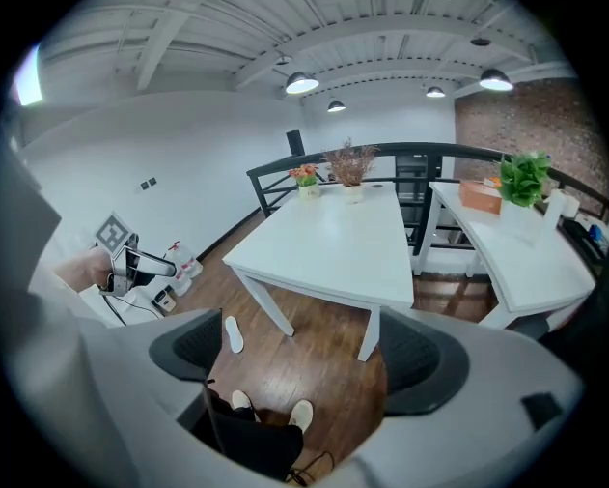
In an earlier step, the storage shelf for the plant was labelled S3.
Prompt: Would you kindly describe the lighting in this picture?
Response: Bright and fairly even

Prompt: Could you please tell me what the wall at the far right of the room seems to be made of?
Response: It seems to be made of brick.

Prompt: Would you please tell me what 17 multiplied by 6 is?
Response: 17 multiplied by 6 is 102.

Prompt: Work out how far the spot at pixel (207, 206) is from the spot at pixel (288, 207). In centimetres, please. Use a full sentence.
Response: The Euclidean distance from the spot at pixel (207, 206) to the spot at pixel (288, 207) measures 216.2 cm.

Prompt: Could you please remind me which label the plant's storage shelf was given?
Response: Shelf label S3

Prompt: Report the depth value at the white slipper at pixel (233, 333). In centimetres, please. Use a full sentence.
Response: The z-distance from the camera to the white slipper at pixel (233, 333) is 105.4 cm.

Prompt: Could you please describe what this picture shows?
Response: A wide-angle view from a gripper shows an indoor room with white tables, potted plants, a dark wooden floor and hanging lamps.

